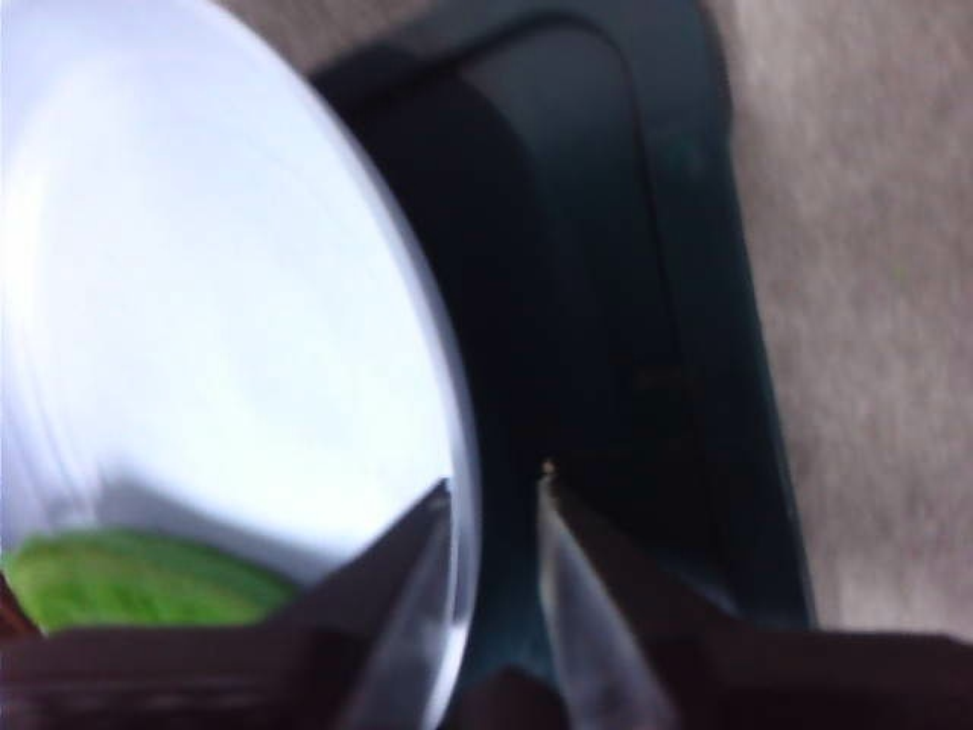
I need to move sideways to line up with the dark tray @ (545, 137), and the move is 0.3 inches right.
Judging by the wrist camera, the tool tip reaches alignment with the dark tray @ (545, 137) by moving up.
